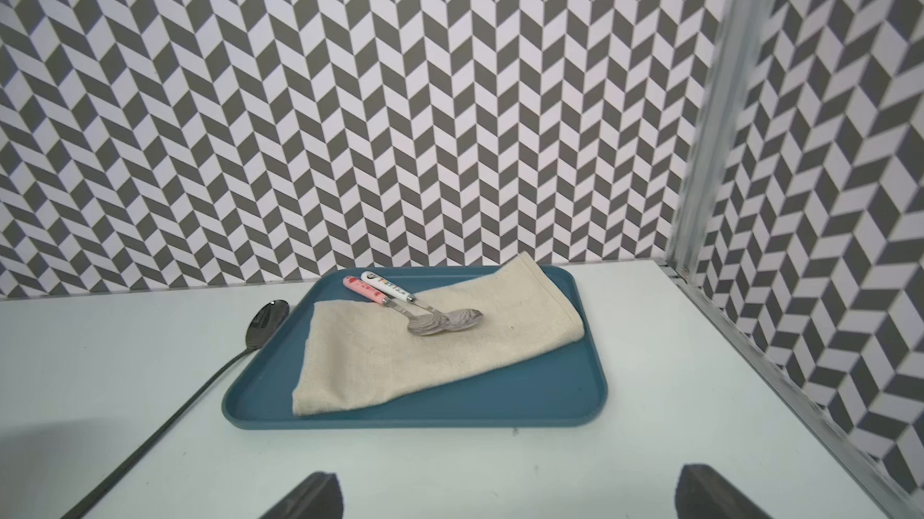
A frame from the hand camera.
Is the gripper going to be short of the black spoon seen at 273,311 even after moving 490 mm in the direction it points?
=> No
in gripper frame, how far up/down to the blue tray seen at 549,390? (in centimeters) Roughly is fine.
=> Down: 12 cm
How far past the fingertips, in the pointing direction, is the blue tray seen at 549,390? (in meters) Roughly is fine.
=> ~0.15 m
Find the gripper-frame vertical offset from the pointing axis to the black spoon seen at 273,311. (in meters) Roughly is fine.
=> Down: 0.11 m
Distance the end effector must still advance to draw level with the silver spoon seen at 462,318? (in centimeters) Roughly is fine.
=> ~21 cm
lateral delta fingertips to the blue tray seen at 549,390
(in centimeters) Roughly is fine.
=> Right: 6 cm
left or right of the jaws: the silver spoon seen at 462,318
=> Left
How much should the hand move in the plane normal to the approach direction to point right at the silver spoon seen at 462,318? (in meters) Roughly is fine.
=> Left: 0.02 m, down: 0.09 m
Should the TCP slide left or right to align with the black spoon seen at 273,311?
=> Left
